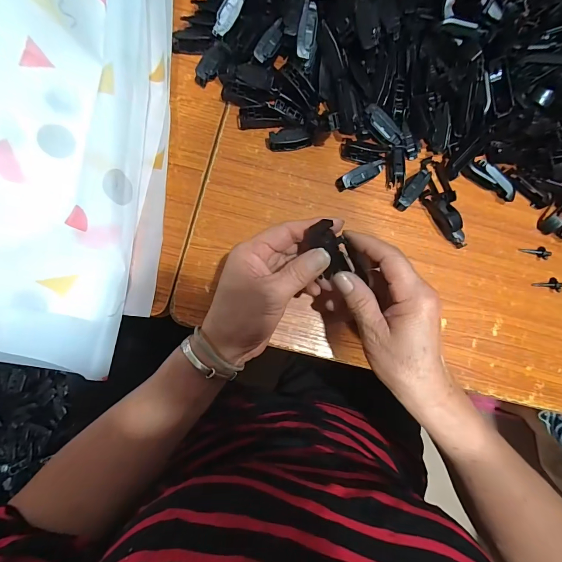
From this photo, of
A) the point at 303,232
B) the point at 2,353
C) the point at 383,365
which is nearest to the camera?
the point at 383,365

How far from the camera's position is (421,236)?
13.87 inches

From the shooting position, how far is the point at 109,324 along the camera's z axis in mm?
305

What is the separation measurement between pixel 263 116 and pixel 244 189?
3.14 inches

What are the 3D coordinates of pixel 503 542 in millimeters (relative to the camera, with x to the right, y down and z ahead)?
(176, 207, 248)

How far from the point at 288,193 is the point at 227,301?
0.154 meters

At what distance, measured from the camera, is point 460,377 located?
32.5 cm

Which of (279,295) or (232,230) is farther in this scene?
(232,230)

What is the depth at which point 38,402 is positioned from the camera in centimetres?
65.5

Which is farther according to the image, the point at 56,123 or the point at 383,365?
the point at 56,123

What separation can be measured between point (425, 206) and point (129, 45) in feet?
1.107

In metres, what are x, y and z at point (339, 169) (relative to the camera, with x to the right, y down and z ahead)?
(0.065, -0.122, 0.359)

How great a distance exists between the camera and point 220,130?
0.358m

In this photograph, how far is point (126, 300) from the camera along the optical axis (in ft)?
1.064

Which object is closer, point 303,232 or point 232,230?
point 303,232

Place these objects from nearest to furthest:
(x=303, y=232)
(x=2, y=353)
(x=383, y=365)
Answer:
(x=383, y=365) → (x=303, y=232) → (x=2, y=353)

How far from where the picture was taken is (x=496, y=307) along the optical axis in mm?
341

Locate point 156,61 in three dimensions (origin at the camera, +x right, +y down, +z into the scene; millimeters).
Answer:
(-135, -238, 366)

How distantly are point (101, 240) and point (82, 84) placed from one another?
0.526ft

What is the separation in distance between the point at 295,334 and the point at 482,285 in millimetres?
209

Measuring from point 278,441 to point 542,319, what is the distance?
31.0 centimetres

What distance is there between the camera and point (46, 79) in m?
0.316

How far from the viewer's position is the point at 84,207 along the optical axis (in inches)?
11.69
